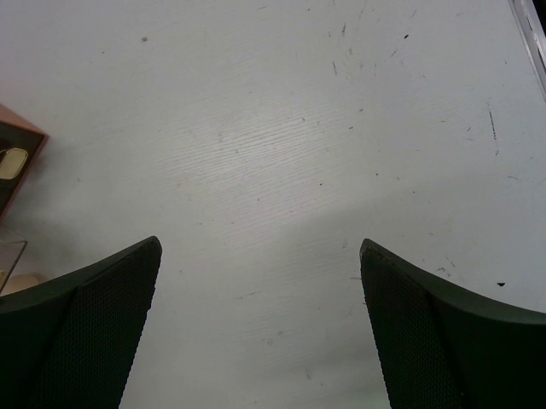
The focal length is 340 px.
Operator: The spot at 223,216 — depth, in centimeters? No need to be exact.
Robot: about 38 centimeters
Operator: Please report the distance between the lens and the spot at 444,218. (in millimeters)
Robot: about 344 millimeters
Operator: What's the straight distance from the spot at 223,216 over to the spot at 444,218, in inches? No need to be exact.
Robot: about 9 inches
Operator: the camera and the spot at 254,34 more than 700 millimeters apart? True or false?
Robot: false
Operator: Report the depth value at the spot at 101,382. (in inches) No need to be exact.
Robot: about 4 inches
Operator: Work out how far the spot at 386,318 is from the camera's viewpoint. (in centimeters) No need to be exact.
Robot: about 11 centimeters
